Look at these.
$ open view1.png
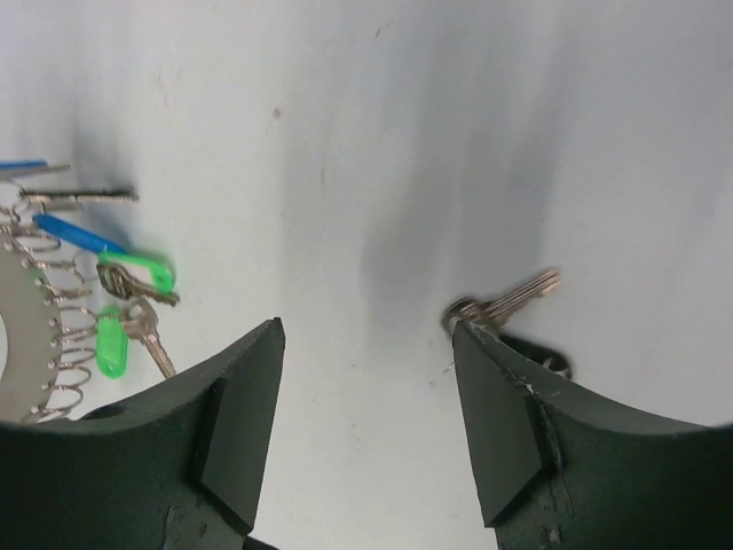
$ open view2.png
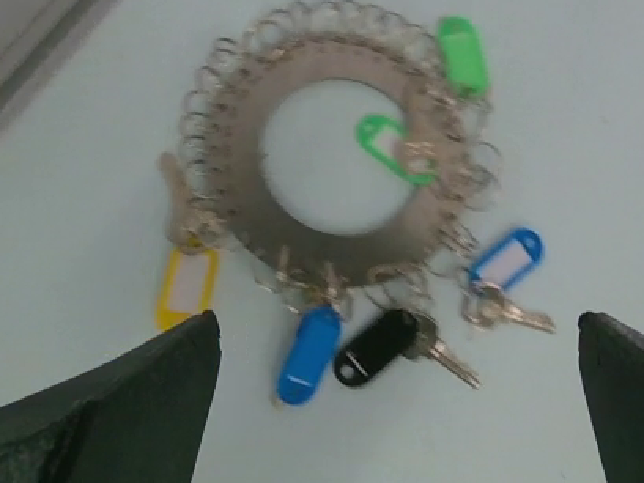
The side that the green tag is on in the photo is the right.
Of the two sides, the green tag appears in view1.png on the left.
